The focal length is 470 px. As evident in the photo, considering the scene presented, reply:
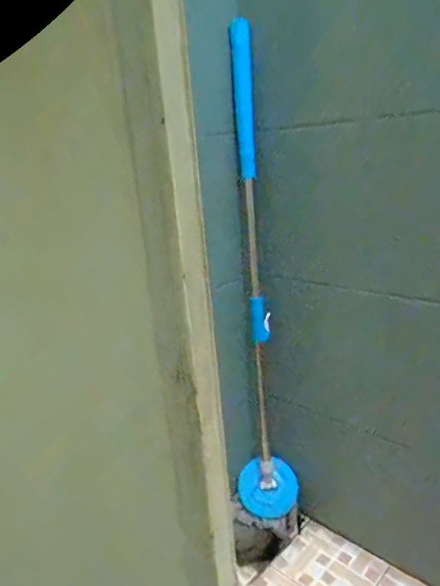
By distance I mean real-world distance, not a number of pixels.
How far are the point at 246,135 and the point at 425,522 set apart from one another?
2.990 ft

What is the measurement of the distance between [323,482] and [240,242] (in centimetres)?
60.5

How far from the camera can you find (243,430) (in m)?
1.104

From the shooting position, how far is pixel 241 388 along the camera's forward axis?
1.089 m

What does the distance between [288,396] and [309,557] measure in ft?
1.181

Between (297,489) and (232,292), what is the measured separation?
1.649 feet

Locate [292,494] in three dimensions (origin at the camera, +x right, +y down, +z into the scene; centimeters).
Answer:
(17.2, 47.8, 110.5)

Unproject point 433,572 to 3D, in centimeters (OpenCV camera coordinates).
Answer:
(47.1, 61.8, 103.1)

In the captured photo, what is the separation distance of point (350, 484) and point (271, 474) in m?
0.181

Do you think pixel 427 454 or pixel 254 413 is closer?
pixel 427 454

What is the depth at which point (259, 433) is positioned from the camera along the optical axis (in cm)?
110.0

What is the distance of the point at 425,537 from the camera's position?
102.2 centimetres

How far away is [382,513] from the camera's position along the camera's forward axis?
41.29 inches

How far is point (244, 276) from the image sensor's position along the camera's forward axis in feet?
3.306

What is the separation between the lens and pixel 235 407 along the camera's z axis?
1111 millimetres

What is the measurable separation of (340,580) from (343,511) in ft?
0.484

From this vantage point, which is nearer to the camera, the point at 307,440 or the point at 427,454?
the point at 427,454

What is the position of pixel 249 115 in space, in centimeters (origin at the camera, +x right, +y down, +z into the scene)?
(6.0, -36.1, 95.0)

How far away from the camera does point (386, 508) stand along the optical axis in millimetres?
1043

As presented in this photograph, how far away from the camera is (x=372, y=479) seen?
104.5 centimetres
